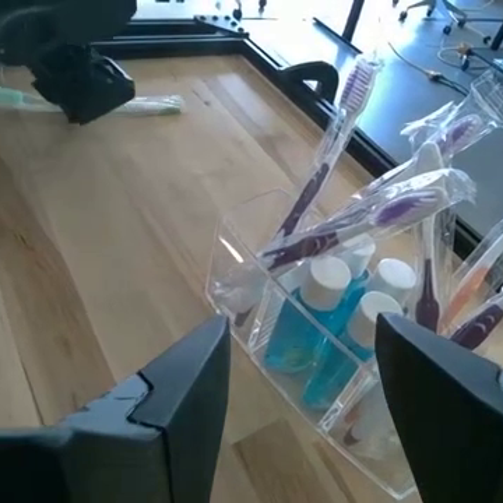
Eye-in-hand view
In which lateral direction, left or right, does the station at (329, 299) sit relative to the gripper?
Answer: I'd say right.
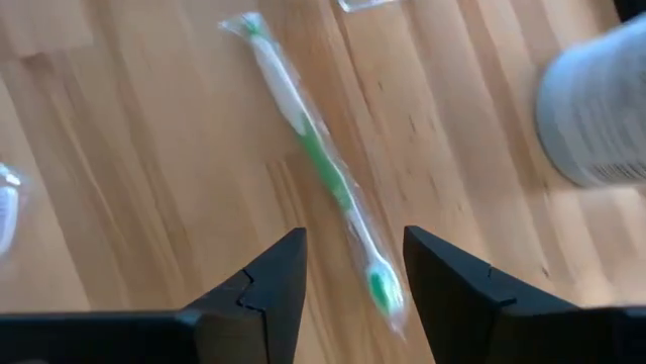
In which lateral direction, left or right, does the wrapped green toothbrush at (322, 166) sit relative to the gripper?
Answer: I'd say left.
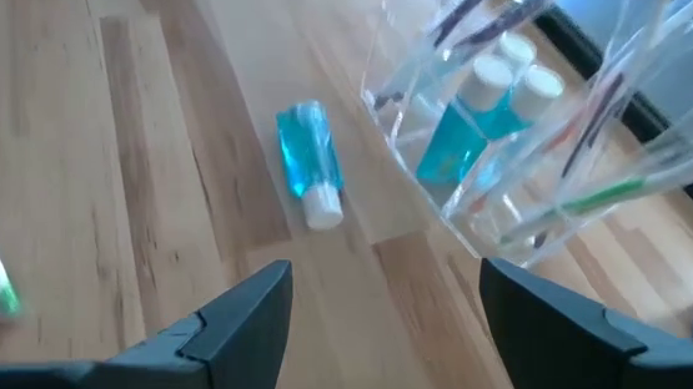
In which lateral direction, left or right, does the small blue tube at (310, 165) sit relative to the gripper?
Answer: I'd say left.
